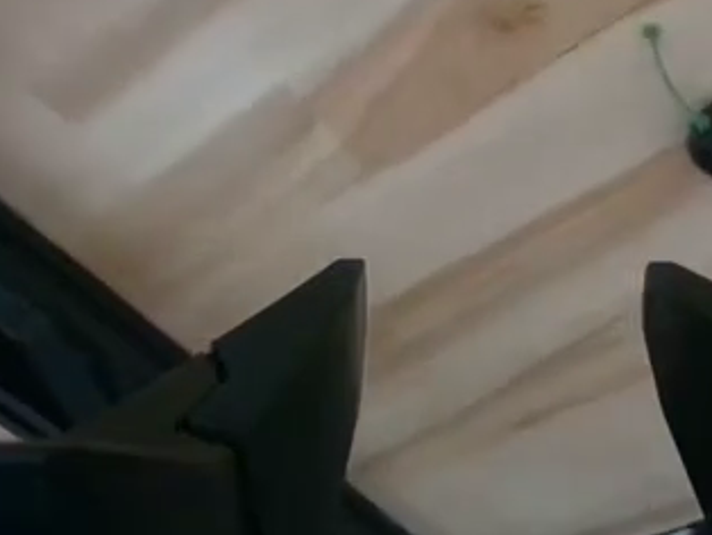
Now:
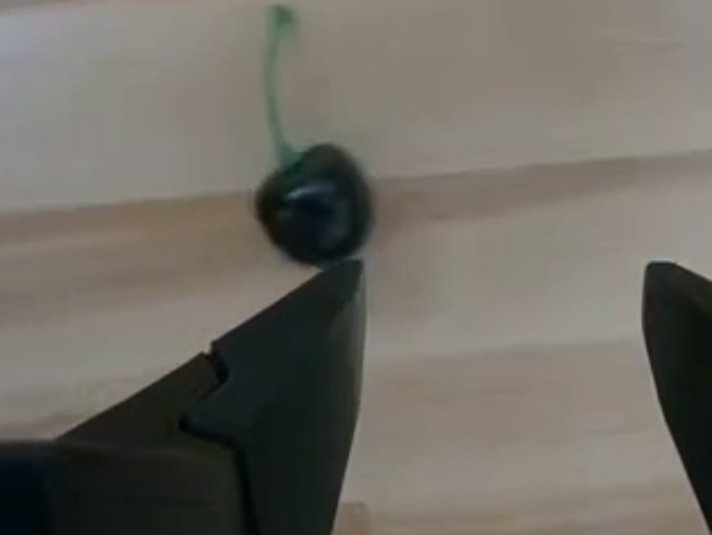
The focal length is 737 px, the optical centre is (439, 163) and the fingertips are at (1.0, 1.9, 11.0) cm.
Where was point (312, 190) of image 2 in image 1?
out of view
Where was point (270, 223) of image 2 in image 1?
[708, 167]
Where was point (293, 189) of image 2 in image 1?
out of view
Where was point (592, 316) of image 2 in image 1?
out of view
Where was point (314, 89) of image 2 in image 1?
[693, 66]
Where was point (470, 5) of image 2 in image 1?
out of view
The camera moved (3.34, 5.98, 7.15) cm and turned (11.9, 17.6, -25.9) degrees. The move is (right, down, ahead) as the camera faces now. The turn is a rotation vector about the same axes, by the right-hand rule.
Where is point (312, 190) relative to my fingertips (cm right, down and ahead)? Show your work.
Match in image 1: out of view, so can't triangulate
Estimated depth ~ 17.4 cm
Right of the camera = (x - centre x) * depth / focal length = (312 - 439) * 17.4 / 737 = -3.0 cm
Down from the camera = (y - centre y) * depth / focal length = (190 - 163) * 17.4 / 737 = 0.6 cm
Offset = (right, down, depth) - fingertips = (-3.0, 0.6, 17.4) - (1.0, 1.9, 11.0) = (-4.0, -1.3, 6.4) cm
Between the fingers? no
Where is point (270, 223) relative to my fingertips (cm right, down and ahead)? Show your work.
Match in image 1: (708, 167)
Lens distortion: small
Corrected for the turn = (708, 167) rotated by (-11.9, -17.6, 25.9) degrees = (420, 380)
Disparity in y = 380 - 223 = 157 px
Pixels from centre = 380 - 163 = 217 px
Depth = (focal length * move down - pixels from centre * move ahead) / disparity = (737 * 5.98 - 217 * 7.15) / 157 = (4407.26 - 1551.55) / 157 = 2855.71 / 157 = 18.2 cm
Right of the camera = (x - centre x) * depth / focal length = (270 - 439) * 18.2 / 737 = -4.2 cm
Down from the camera = (y - centre y) * depth / focal length = (223 - 163) * 18.2 / 737 = 1.5 cm
Offset = (right, down, depth) - fingertips = (-4.2, 1.5, 18.2) - (1.0, 1.9, 11.0) = (-5.2, -0.4, 7.2) cm
Between the fingers? no
